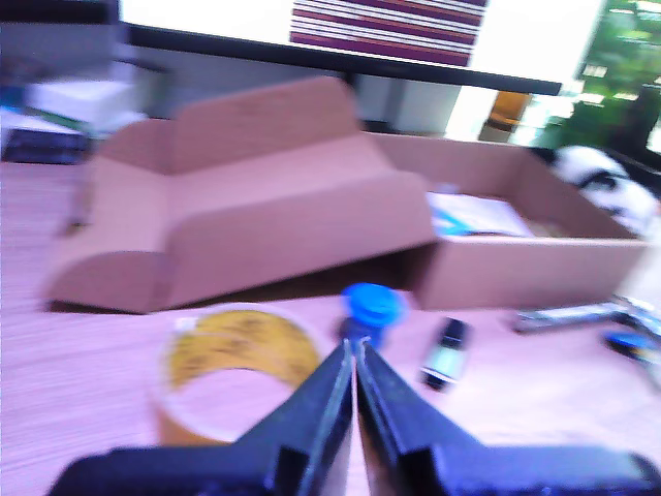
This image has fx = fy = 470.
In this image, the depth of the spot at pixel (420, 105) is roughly 72.4 centimetres.
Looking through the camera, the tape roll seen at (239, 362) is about 27.3 centimetres away.
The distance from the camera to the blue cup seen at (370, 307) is 28.7 centimetres.
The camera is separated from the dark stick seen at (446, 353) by 31.4 centimetres.
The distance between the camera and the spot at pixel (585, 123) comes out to 70.7 centimetres.
